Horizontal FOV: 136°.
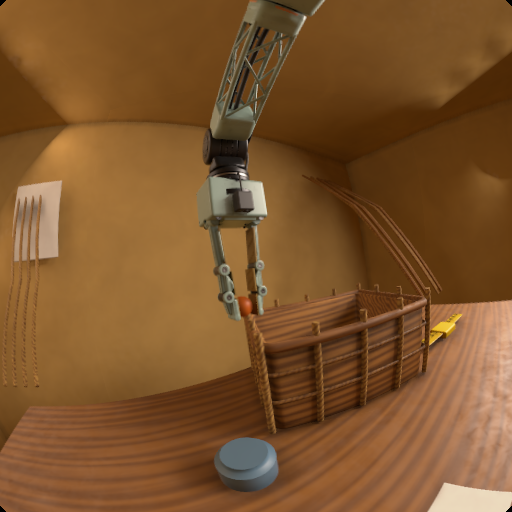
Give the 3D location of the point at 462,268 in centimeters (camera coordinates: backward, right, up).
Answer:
(-144.0, 204.9, -12.4)

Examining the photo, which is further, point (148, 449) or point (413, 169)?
point (413, 169)

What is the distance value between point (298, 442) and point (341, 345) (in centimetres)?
23.2

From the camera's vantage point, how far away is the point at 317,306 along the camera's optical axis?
2.441 feet

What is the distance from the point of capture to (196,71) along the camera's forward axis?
92.7cm

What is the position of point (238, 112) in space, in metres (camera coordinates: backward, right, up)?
(-0.346, -0.033, 0.272)

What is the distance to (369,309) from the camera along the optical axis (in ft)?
2.274

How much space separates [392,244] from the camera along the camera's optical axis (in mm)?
1302

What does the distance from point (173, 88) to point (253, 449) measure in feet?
5.538

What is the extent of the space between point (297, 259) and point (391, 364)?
1.485 metres

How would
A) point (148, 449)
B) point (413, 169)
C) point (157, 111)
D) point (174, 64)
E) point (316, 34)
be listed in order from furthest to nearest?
1. point (413, 169)
2. point (157, 111)
3. point (174, 64)
4. point (316, 34)
5. point (148, 449)

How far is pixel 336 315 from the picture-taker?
2.464 ft

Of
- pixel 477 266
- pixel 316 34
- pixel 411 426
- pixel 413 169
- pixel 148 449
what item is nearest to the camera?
pixel 411 426

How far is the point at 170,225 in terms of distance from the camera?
4.386 feet

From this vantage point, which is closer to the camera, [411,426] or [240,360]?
[411,426]

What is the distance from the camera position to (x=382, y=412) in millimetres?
343

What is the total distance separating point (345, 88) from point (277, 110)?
0.570 metres

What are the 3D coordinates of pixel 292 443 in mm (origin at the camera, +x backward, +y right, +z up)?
(-323, 75, -388)

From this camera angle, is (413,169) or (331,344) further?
(413,169)

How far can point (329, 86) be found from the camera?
3.775 feet

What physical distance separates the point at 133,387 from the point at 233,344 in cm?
77.9

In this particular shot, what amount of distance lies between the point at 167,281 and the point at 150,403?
875mm

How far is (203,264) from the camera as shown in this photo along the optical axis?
1429 mm
